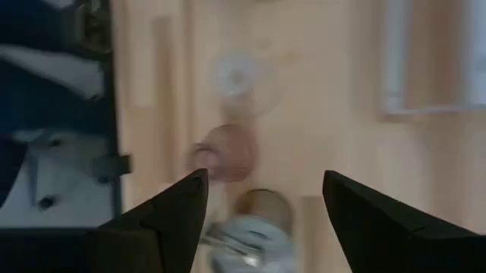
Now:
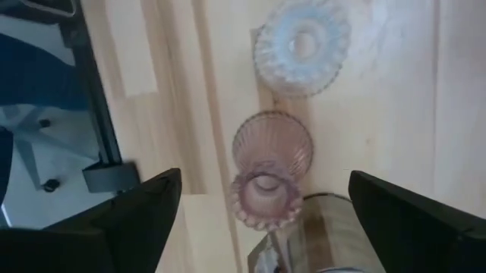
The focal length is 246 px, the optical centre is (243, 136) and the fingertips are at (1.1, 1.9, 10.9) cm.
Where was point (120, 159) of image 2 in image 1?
[121, 152]
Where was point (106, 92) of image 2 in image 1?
[121, 102]
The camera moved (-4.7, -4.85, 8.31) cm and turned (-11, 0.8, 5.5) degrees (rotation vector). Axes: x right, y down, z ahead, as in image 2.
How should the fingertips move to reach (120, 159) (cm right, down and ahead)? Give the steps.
In image 1: (121, 152)
Lens distortion: small
Corrected for the turn = (121, 152) rotated by (11, -0.8, -5.5) degrees = (116, 117)
Disparity in y = 117 − 159 = -42 px
Pixels from centre = 117 − 136 = -19 px
Depth = (focal length × move down − pixels from centre × move ahead) / disparity = (246 × (-4.85) − (-19) × 8.31) / (-42) = (-1193.1 − (-157.89)) / (-42) = -1035.21 / (-42) = 24.6 cm
Right of the camera ≈ -12.5 cm
Down from the camera ≈ 2.3 cm
From the fingertips = (right, down, depth) − fingertips = (-12.5, 2.3, 24.6) − (1.1, 1.9, 10.9) = (-13.6, 0.4, 13.7) cm
If I closed now, would that point be between the fingertips? no
